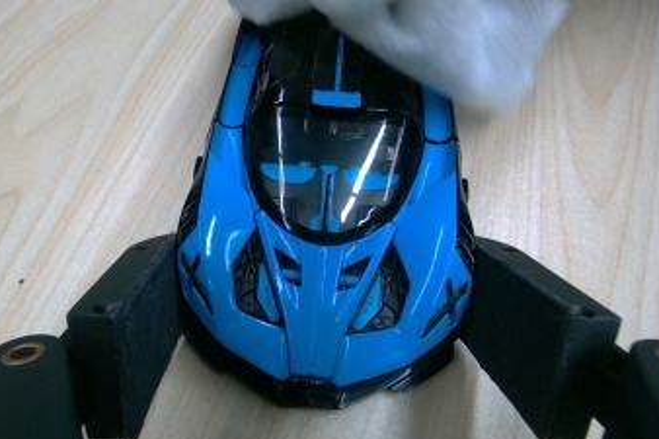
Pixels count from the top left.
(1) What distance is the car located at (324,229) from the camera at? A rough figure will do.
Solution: It's about 3 inches away.
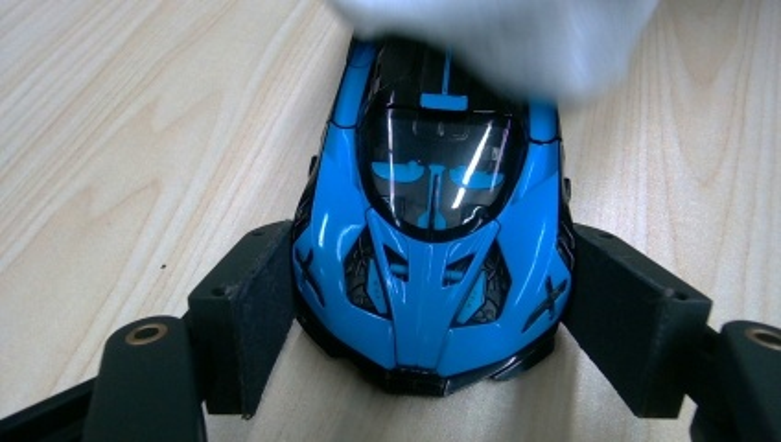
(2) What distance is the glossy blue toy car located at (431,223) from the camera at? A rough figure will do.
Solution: It's about 3 inches away.
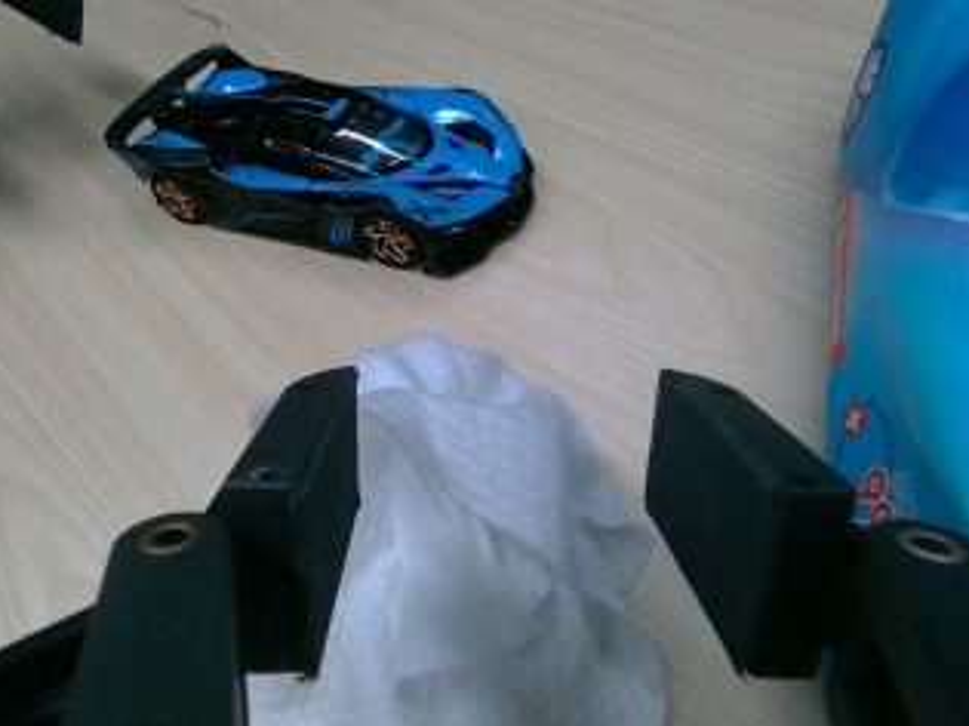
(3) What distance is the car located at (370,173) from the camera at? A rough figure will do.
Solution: It's about 8 inches away.
